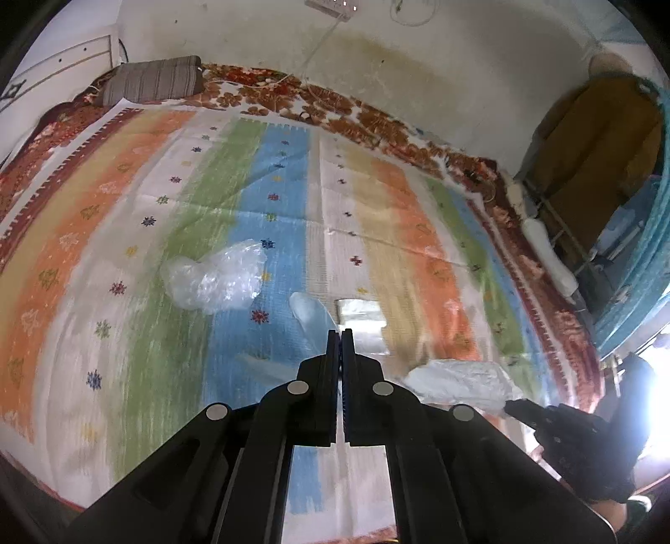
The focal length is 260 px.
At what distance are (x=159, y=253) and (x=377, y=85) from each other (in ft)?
3.220

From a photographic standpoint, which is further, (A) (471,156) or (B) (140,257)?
(A) (471,156)

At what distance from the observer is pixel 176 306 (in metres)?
0.253

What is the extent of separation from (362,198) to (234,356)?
416 mm

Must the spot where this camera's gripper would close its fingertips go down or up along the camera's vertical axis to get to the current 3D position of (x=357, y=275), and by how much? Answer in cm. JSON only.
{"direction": "up", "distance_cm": 3.6}

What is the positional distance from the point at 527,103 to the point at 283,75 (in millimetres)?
1124

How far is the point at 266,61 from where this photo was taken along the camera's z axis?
0.703m

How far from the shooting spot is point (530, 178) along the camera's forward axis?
39.42 inches

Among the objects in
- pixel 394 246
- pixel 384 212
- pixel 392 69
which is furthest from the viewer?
pixel 392 69

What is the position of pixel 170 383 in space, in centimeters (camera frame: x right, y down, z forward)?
(-17.0, 10.8, 20.2)

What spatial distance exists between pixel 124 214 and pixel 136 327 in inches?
7.73

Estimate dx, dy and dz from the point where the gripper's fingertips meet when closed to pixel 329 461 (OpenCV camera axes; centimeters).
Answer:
(-0.9, 15.5, 8.4)

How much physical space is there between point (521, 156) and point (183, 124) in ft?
4.871

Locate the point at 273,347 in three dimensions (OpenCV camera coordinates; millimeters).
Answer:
(-74, 80, 277)

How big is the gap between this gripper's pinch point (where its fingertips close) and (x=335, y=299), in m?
0.223

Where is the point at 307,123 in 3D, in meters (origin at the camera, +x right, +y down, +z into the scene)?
(-0.094, -0.463, 0.676)

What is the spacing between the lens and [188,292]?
0.730 ft

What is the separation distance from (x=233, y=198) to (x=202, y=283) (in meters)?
0.224

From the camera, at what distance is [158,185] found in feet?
1.124

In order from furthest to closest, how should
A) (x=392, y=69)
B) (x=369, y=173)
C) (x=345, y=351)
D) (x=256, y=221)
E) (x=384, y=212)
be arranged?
(x=392, y=69)
(x=369, y=173)
(x=384, y=212)
(x=256, y=221)
(x=345, y=351)

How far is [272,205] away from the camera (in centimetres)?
41.9

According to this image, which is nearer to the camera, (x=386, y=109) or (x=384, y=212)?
(x=384, y=212)

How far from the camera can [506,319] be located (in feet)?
1.622

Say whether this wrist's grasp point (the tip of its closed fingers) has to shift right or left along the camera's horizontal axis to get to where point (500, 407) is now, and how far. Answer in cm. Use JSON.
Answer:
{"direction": "right", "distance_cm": 14.6}

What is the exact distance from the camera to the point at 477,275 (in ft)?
1.801

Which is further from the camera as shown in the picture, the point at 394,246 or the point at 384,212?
the point at 384,212

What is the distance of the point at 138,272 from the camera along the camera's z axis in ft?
0.825
